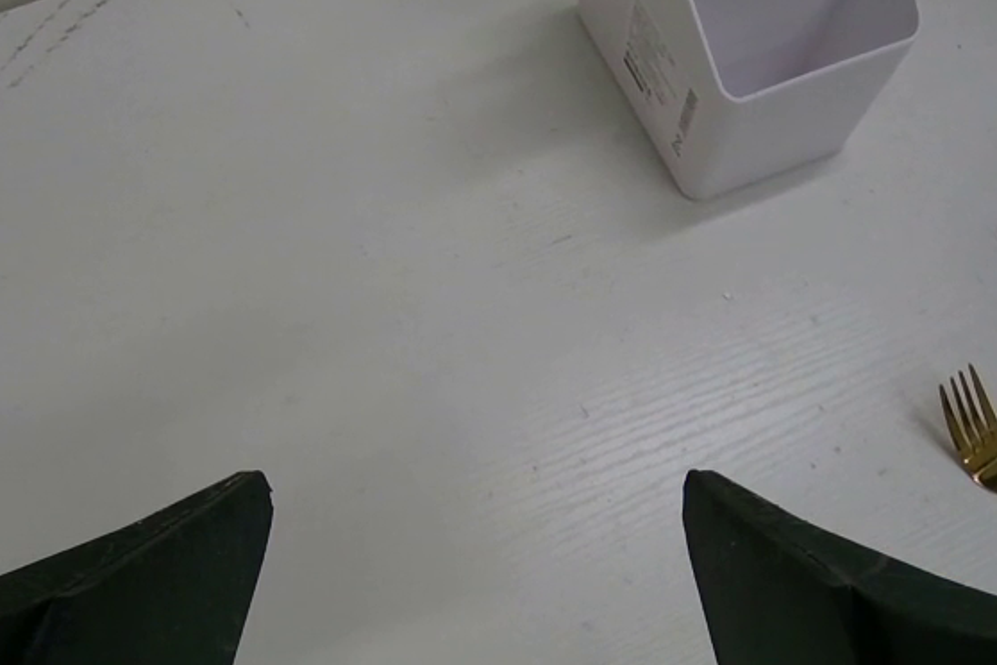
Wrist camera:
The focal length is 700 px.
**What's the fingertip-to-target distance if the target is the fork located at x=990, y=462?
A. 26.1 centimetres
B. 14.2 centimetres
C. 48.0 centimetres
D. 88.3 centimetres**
A. 26.1 centimetres

